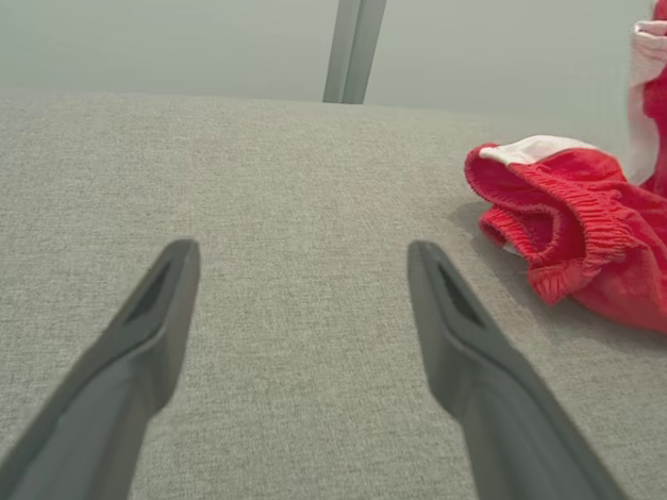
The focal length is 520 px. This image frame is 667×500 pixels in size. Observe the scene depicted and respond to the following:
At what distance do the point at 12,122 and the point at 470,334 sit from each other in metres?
0.36

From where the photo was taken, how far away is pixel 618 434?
23.4 cm

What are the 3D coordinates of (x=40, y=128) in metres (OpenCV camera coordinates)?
(-0.198, -0.083, 0.333)

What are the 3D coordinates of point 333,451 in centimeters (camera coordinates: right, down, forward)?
(0.0, 7.6, 19.9)

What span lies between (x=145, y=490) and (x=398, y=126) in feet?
1.13

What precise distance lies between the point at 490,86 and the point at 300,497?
2.685ft

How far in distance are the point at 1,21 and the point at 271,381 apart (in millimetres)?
643

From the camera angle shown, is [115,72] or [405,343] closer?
[405,343]

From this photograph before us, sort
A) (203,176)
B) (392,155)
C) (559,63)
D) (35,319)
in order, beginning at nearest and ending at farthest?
(35,319), (203,176), (392,155), (559,63)

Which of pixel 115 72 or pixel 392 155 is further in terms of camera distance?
pixel 115 72

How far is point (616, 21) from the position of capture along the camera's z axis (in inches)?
33.44

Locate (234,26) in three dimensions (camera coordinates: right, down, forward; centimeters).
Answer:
(-13.5, -31.0, 69.7)

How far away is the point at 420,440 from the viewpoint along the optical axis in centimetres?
21.0

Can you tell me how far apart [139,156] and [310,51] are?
19.59 inches

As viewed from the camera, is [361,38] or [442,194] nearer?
[442,194]

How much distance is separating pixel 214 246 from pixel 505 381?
0.692 ft

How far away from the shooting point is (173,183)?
307 mm

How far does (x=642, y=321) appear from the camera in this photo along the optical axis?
27.3cm

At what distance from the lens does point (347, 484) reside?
0.627 feet

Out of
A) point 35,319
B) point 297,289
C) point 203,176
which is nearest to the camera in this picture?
point 35,319

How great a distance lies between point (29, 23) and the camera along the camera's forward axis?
0.61 metres

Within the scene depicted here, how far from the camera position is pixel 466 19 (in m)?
0.78

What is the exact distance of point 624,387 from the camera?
0.26m
